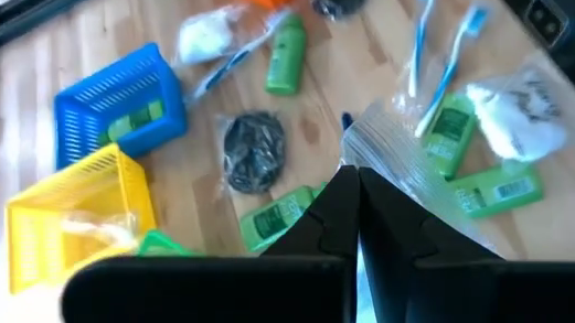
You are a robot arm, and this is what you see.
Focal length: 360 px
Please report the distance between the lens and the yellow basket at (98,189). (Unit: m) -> 0.428 m.
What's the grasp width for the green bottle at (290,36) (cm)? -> 4.0 cm.
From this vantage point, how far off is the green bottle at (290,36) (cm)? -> 42.7 cm.
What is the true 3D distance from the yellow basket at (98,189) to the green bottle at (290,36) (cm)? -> 29.5 cm.
